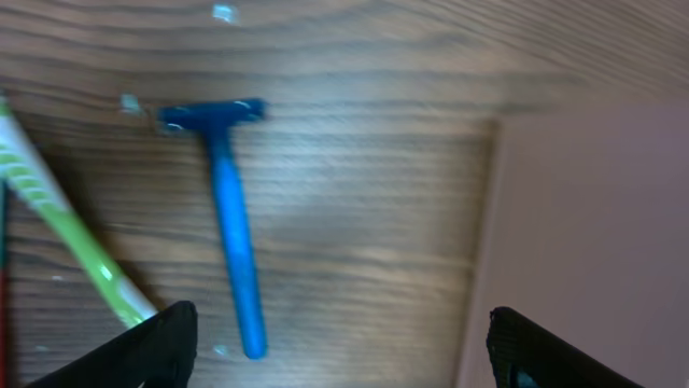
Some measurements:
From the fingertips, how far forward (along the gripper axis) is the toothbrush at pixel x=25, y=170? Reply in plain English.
The forward offset of the toothbrush at pixel x=25, y=170 from the gripper's fingertips along the gripper's axis is 46 millimetres.
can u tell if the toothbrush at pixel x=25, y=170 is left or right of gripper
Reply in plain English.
In the photo, the toothbrush at pixel x=25, y=170 is found to the left of the gripper.
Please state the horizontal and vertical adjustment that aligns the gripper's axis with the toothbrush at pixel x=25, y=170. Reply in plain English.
The in-plane displacement from the gripper axis to the toothbrush at pixel x=25, y=170 amounts to 116 millimetres left and 25 millimetres up.
